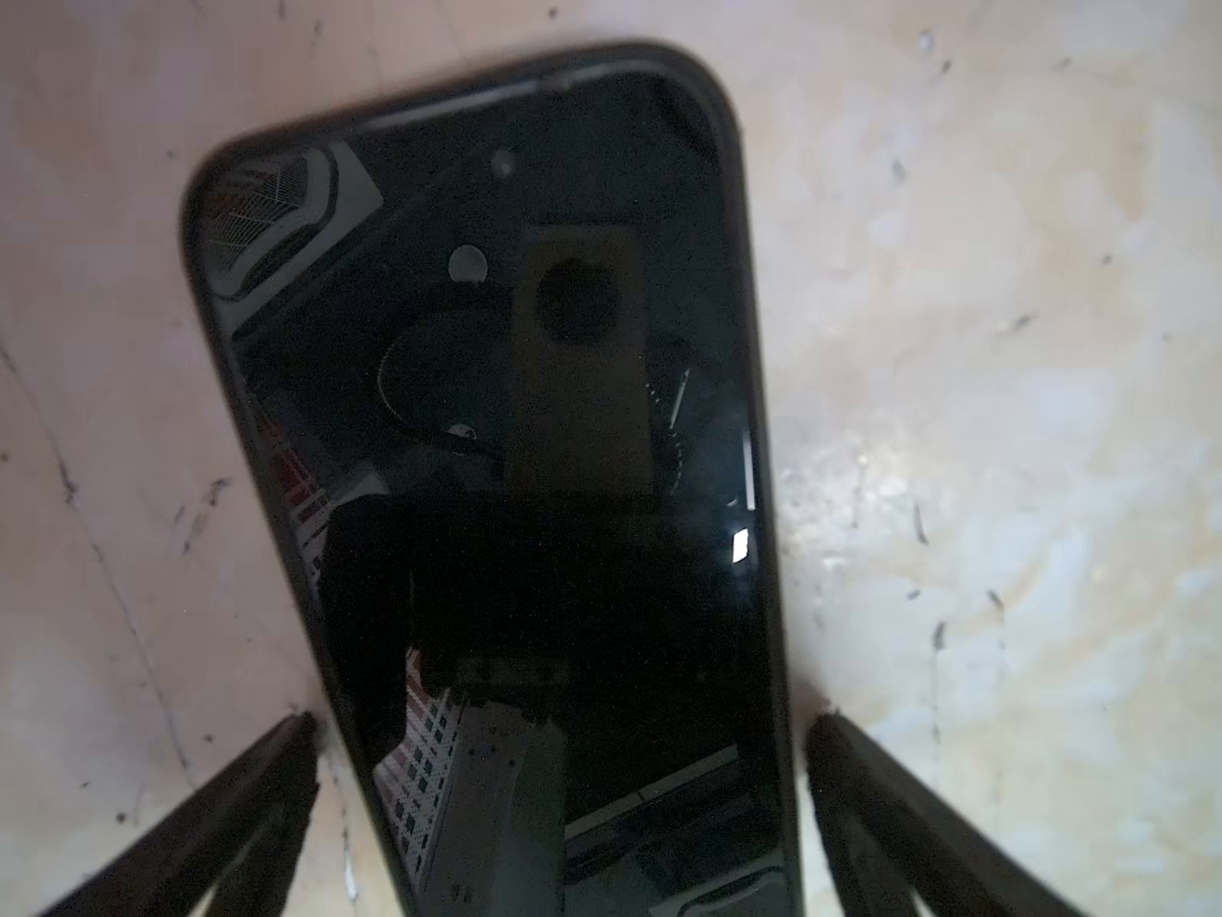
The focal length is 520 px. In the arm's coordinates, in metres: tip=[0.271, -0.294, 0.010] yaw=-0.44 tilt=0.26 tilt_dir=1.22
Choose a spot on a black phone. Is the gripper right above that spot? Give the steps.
Black phone: at (533, 396)
Spot straight below the gripper: (555, 743)
Gap right in the image ~ -0.004 m
Gap up in the image ~ 0.060 m
Image right, in the arm's axes = (cos(yaw), sin(yaw)) = (cos(-0.44), sin(-0.44)) = (0.905, -0.426)
Image up, in the arm's axes = (-sin(yaw), cos(yaw)) = (0.426, 0.905)
Move = gap right * image right + gap up * image up = -0.004 * (0.905, -0.426) + 0.060 * (0.426, 0.905) = (0.022, 0.056) m
Target = tip + move = (0.271, -0.294) + (0.022, 0.056) = (0.293, -0.238) m
Length of the move = sqrt(0.022**2 + 0.056**2) = 0.060 m
Lined up (within 0.02 m)? 0.060 >= 0.02, so no
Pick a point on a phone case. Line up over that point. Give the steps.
Phone case: at (470, 86)
Spot straight below the gripper: (555, 743)
Gap right in the image ~ -0.012 m
Gap up in the image ~ 0.101 m
Image right, in the arm's axes = (cos(yaw), sin(yaw)) = (cos(-0.44), sin(-0.44)) = (0.905, -0.426)
Image up, in the arm's axes = (-sin(yaw), cos(yaw)) = (0.426, 0.905)
Move = gap right * image right + gap up * image up = -0.012 * (0.905, -0.426) + 0.101 * (0.426, 0.905) = (0.032, 0.097) m
Target = tip + move = (0.271, -0.294) + (0.032, 0.097) = (0.303, -0.197) m
Length of the move = sqrt(0.032**2 + 0.097**2) = 0.102 m
Lined up before moving (within 0.02 m)? 0.102 >= 0.02, so no
